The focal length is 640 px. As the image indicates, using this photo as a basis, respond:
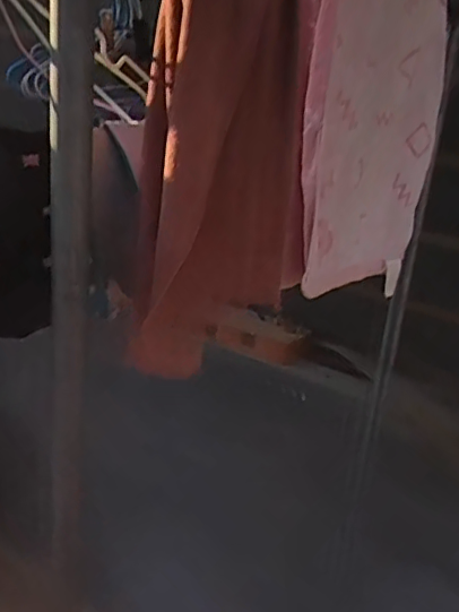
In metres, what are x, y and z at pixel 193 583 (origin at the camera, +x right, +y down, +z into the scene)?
(-0.090, 0.704, 1.625)

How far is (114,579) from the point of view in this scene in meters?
1.719

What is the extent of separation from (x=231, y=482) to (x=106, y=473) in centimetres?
34.5

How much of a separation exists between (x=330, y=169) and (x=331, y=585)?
1054mm

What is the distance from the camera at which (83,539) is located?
1.704 metres

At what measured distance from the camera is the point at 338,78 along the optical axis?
2.039 feet

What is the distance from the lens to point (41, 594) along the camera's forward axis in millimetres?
1731

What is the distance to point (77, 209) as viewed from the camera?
1.382 ft

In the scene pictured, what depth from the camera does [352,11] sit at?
1.938 feet

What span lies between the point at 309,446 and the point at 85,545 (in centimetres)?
77.0

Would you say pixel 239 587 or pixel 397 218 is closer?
pixel 397 218

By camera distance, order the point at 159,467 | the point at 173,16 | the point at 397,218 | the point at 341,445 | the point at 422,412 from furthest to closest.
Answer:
the point at 159,467, the point at 341,445, the point at 422,412, the point at 397,218, the point at 173,16

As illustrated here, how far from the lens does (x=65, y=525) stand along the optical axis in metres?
1.727

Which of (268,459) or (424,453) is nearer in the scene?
(424,453)

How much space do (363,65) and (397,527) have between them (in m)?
0.909

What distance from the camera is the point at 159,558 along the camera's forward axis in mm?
1653

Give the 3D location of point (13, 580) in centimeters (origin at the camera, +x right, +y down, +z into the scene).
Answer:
(-58.0, 73.7, 172.9)

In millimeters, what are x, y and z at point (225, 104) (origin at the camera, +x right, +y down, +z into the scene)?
(-3, -149, 478)

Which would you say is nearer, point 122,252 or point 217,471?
point 122,252

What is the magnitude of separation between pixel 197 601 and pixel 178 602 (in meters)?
0.062

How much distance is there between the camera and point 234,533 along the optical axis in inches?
59.69

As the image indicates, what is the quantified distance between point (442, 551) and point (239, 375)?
511 millimetres

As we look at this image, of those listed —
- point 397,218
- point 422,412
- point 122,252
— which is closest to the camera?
point 122,252
